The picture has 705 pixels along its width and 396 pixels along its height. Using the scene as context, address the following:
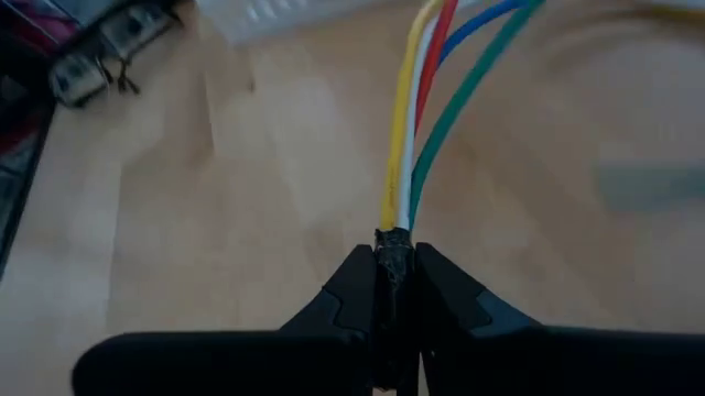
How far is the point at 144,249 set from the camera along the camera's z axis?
0.22 meters

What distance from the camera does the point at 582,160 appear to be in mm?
133

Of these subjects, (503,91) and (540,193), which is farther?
(503,91)

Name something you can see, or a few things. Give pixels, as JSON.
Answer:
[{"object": "cables", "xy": [424, 99]}]

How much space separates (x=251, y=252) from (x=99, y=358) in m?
0.15

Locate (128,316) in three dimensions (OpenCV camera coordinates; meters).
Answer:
(-0.130, 0.067, 0.200)

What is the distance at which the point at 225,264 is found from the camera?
7.36 inches

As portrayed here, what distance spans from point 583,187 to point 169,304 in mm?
204

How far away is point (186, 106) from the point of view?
0.924 feet

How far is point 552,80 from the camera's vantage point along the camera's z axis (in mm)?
154

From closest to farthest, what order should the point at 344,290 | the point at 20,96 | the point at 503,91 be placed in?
the point at 344,290, the point at 503,91, the point at 20,96

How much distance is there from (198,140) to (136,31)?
0.21 meters

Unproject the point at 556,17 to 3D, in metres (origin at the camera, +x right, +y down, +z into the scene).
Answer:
(0.096, -0.087, 0.170)

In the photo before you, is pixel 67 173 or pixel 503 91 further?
pixel 67 173

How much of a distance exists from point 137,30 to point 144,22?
0.01 metres

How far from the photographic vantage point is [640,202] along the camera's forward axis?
0.12m

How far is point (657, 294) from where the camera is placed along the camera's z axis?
0.352 feet

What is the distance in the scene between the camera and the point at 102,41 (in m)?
0.36
